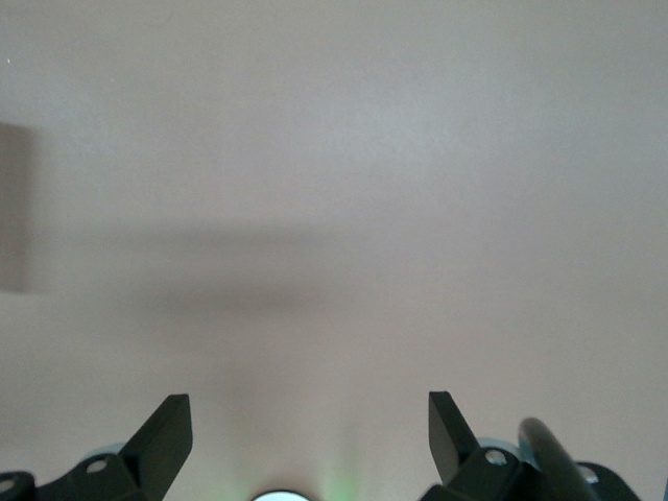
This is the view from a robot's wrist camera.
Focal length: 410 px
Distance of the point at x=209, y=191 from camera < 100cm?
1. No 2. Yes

2.

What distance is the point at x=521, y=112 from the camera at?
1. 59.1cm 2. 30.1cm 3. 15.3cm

1.

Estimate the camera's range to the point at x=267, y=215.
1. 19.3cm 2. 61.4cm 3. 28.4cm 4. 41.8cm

2.

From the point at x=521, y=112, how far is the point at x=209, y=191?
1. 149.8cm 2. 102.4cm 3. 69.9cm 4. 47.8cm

4.

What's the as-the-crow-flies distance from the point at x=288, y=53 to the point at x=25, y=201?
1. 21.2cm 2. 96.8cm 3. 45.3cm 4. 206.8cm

3.

